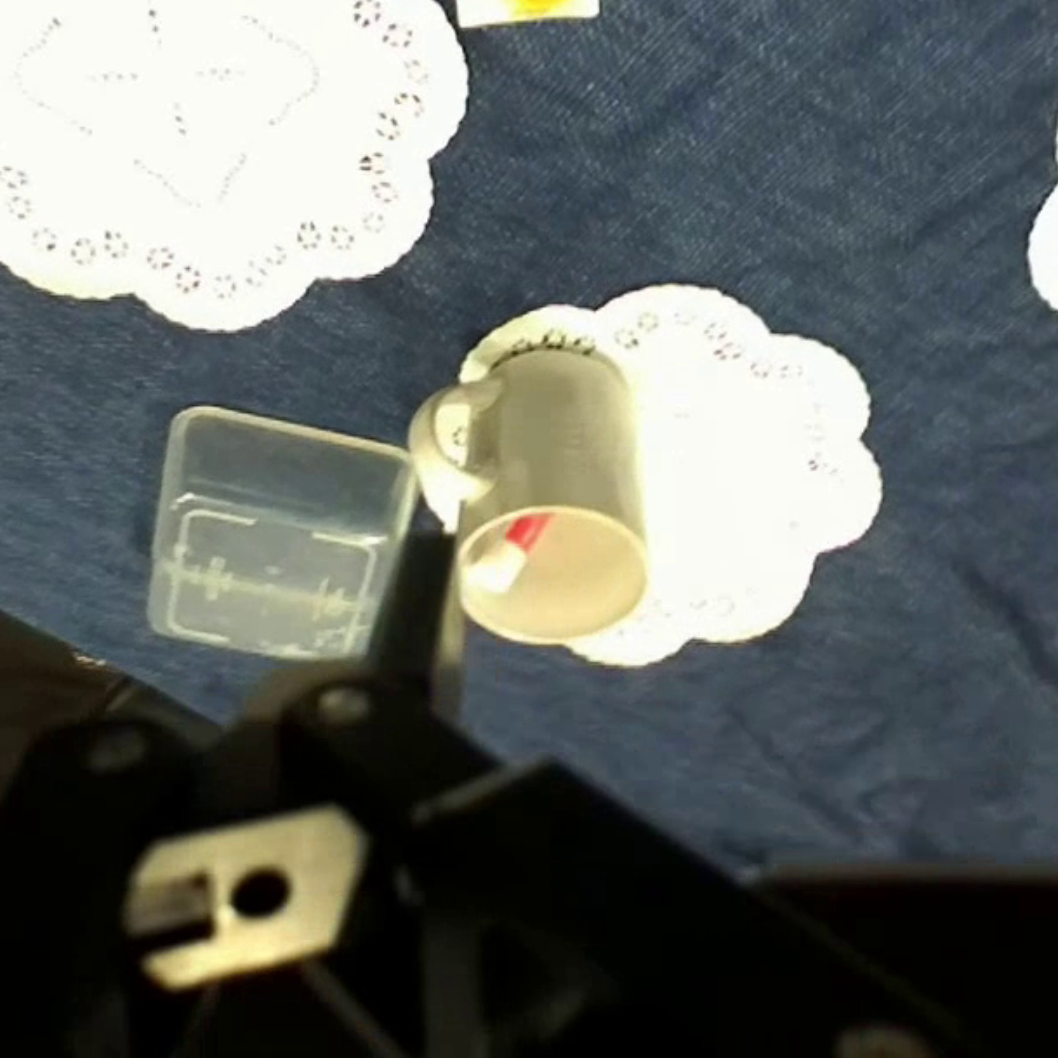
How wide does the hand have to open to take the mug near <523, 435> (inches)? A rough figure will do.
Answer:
3
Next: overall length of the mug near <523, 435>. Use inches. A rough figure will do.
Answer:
5
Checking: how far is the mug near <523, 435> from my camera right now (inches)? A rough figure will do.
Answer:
22
